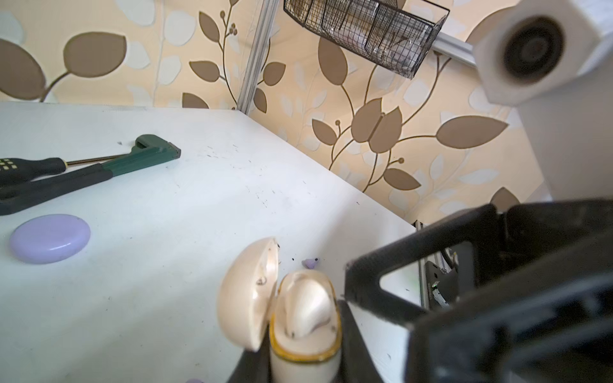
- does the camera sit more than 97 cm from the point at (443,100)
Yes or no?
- No.
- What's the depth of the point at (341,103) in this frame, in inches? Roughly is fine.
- 27 in.
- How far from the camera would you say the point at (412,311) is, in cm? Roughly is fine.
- 9 cm.
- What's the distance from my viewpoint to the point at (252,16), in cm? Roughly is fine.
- 67 cm.
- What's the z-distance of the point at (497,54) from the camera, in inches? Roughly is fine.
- 4 in.
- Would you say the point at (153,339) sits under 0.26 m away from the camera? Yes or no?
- Yes.
